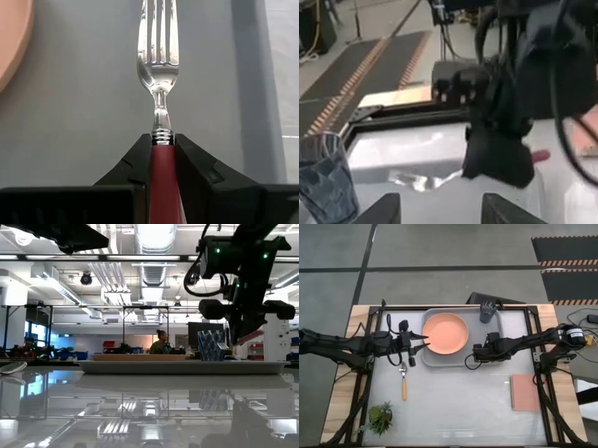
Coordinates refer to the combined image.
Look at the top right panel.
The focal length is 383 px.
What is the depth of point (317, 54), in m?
4.26
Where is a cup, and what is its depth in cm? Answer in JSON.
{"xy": [321, 180], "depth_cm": 47.9}
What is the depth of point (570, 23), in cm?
28.8
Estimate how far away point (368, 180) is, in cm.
61.6
